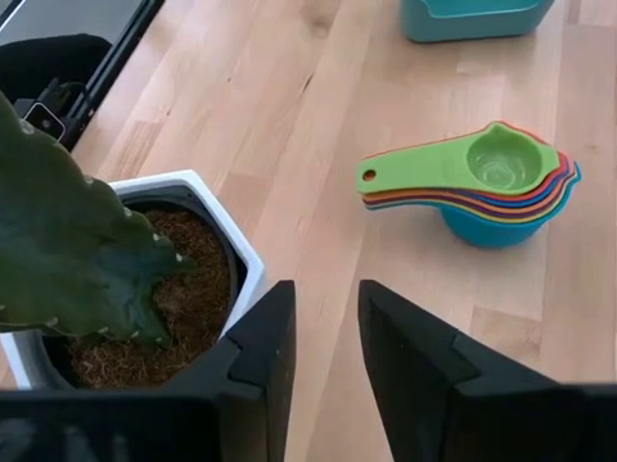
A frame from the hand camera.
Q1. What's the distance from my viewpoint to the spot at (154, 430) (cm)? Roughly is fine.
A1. 3

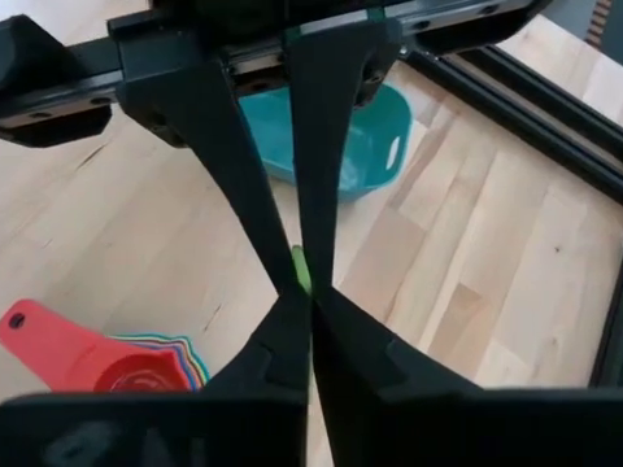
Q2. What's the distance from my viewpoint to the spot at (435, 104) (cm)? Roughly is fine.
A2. 46

